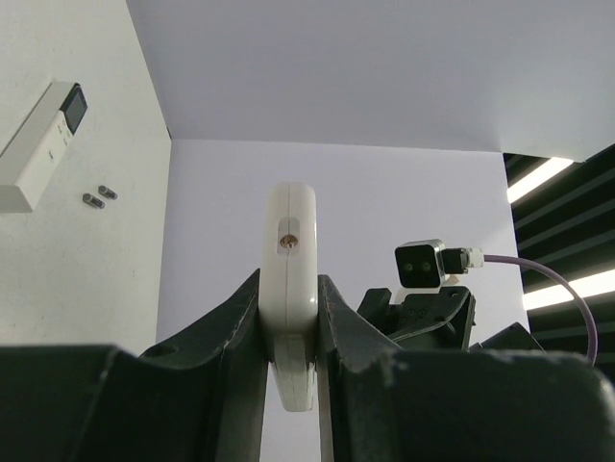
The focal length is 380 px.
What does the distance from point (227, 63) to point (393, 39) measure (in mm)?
325

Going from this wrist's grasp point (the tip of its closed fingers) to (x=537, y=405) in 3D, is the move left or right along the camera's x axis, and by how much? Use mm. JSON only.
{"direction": "right", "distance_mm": 25}

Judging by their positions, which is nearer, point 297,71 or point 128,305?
point 128,305

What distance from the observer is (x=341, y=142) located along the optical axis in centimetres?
100.1

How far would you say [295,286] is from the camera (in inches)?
4.04

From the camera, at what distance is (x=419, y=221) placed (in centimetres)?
96.4

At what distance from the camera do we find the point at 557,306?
193.1 centimetres

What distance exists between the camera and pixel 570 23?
684mm

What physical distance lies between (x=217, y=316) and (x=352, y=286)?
0.809 metres

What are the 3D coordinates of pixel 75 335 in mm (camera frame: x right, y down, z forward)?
(-253, 110, 411)

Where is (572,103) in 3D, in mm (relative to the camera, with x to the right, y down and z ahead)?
(624, -308, 874)

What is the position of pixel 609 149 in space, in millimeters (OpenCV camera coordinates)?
(1450, -407, 1779)

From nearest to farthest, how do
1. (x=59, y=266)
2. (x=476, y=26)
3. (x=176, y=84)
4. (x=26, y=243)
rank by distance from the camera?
(x=26, y=243)
(x=59, y=266)
(x=476, y=26)
(x=176, y=84)

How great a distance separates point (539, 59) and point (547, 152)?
36.8cm

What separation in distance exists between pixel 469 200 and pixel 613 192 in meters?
1.246

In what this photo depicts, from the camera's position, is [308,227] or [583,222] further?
[583,222]

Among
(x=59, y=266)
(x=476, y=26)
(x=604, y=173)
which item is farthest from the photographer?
(x=604, y=173)

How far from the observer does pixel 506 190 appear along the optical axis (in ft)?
3.377

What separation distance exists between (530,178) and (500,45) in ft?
5.765

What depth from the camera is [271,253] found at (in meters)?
0.109

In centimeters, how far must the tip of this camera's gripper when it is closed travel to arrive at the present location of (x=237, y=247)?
75.2

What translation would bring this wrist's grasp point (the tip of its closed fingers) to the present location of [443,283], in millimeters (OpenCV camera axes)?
(130, 26, 191)

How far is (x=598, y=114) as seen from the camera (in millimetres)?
905

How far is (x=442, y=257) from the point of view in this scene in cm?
34.0

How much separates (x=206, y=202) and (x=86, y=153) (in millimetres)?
477

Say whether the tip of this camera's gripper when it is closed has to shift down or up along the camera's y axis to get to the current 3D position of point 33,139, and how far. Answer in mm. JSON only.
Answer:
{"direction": "up", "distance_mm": 95}
